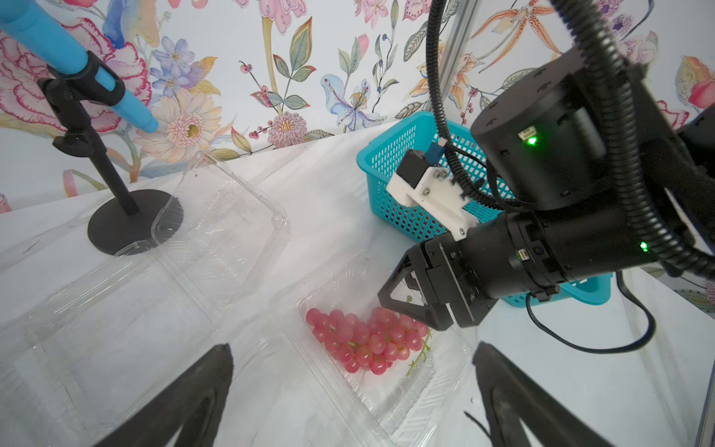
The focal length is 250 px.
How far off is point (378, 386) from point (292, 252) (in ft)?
0.661

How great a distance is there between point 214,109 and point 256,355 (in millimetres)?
380

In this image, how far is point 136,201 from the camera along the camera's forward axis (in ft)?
1.220

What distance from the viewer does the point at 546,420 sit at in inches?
2.44

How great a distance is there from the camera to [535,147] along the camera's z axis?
0.381 feet

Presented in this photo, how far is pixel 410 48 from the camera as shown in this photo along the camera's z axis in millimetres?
605

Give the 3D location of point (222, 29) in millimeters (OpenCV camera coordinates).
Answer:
(-198, -265, 375)

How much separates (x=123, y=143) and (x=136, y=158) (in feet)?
0.092

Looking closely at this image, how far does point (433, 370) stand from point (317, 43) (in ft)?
1.745

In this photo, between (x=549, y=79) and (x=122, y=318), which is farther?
(x=122, y=318)

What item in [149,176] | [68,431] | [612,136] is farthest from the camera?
[149,176]

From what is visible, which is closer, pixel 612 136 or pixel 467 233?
pixel 612 136

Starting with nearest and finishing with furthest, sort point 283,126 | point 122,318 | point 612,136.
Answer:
point 612,136 < point 122,318 < point 283,126

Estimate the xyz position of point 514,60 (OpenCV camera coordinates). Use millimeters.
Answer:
(370, -342, 579)

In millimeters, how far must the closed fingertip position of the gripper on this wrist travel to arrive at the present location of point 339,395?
218

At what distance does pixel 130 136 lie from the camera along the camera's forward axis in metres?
0.390

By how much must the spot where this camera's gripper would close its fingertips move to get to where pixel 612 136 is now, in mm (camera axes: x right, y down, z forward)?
(105, -82, 7)

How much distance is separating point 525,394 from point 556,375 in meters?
0.354

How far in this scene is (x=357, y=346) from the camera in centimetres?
27.3

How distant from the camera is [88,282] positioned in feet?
1.008

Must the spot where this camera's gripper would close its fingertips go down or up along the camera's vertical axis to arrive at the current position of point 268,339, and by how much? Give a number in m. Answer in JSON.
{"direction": "down", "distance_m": 0.084}

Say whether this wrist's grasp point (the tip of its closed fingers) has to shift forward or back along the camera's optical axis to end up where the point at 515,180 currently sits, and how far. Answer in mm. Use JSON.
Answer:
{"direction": "forward", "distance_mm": 40}

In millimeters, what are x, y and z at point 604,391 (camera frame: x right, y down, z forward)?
(312, 204, 313)

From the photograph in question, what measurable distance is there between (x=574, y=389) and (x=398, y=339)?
23.6 cm

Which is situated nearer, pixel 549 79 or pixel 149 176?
pixel 549 79

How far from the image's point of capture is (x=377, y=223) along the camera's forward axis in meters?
0.442

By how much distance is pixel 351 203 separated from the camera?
1.531 feet
